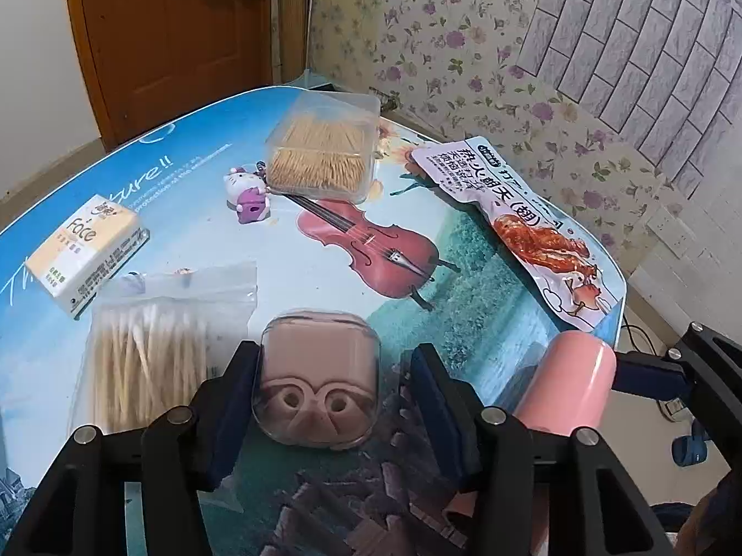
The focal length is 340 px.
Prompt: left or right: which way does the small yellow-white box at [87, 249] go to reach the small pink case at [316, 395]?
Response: Right.

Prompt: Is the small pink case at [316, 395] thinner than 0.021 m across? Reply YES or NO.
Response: NO.

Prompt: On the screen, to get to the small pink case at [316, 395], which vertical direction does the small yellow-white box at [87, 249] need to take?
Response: Down.

